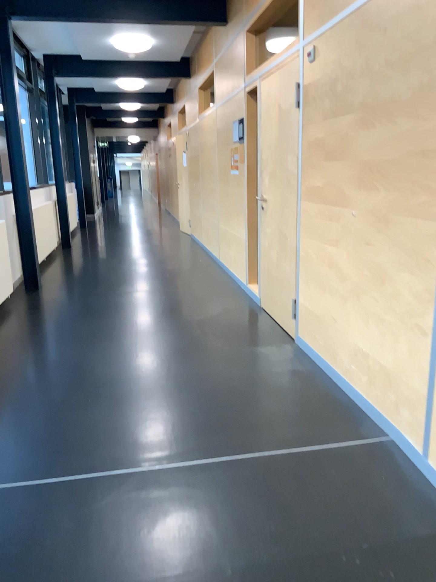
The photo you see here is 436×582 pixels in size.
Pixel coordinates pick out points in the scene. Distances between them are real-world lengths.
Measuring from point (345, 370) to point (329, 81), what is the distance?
171 cm

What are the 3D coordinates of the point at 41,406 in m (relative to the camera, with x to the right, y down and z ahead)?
(-1.00, 0.70, 2.75)

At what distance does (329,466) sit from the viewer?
7.15 ft

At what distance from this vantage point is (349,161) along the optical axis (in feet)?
8.58

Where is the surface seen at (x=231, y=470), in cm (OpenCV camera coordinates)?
(6, 83, 215)

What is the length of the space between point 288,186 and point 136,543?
105 inches

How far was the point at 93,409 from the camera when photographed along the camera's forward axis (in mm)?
2717

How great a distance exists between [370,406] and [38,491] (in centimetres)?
167

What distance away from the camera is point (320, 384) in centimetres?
301

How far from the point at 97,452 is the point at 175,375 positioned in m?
0.94

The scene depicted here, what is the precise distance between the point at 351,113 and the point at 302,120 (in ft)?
2.74

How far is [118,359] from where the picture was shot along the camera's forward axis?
3463mm

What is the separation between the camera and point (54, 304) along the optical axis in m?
4.82

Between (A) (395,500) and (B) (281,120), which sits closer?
(A) (395,500)

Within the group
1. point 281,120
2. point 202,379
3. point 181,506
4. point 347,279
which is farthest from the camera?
point 281,120

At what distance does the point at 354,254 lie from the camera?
2.65 m

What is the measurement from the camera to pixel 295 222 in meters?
3.57

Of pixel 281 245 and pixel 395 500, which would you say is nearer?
pixel 395 500

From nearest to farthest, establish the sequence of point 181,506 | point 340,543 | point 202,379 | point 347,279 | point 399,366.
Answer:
point 340,543 < point 181,506 < point 399,366 < point 347,279 < point 202,379

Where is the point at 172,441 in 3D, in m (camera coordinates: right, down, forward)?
(-0.22, 0.77, 2.39)

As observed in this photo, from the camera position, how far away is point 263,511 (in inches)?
75.2

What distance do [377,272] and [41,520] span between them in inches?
73.0

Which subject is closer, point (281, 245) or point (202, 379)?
point (202, 379)
